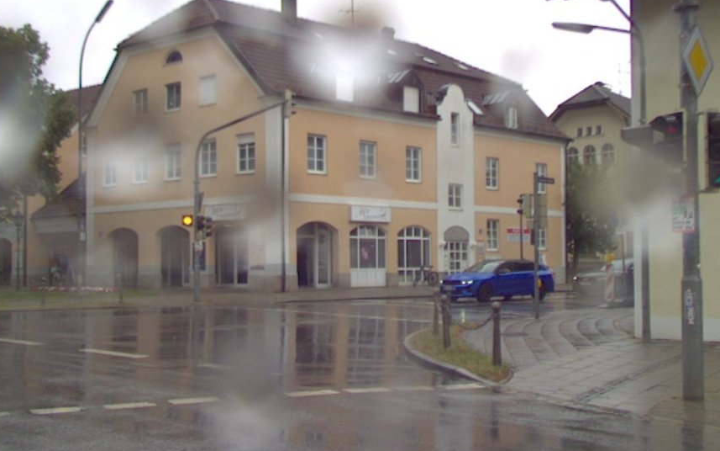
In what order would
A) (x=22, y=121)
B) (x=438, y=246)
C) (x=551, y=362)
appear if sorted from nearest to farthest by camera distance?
(x=551, y=362) < (x=22, y=121) < (x=438, y=246)

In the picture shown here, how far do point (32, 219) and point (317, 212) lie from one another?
710 inches

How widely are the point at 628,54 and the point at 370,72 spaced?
2777 cm

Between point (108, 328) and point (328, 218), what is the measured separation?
1274 cm

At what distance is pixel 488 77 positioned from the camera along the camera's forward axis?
5057 centimetres

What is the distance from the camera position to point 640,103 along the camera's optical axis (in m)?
14.7

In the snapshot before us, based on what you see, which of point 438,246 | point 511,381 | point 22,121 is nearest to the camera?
point 511,381

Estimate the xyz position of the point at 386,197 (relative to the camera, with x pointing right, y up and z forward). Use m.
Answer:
(1.16, 1.26, 38.59)

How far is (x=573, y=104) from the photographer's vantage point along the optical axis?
63598 millimetres

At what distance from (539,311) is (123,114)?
25565 mm

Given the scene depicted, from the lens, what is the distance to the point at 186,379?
37023 millimetres

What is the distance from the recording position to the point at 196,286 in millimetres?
36766

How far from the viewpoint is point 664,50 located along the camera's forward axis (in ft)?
47.5

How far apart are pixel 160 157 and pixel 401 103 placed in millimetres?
11535

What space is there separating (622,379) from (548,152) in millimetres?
37906

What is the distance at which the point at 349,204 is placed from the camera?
121ft

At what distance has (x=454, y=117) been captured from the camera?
42.5 metres

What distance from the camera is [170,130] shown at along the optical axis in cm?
3806

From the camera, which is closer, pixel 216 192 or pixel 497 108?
pixel 216 192

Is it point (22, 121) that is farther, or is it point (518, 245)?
point (518, 245)

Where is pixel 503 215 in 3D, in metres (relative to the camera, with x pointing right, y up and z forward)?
(7.51, 0.51, 44.49)

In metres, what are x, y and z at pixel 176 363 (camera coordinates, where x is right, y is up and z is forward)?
(-8.28, -6.01, 37.27)
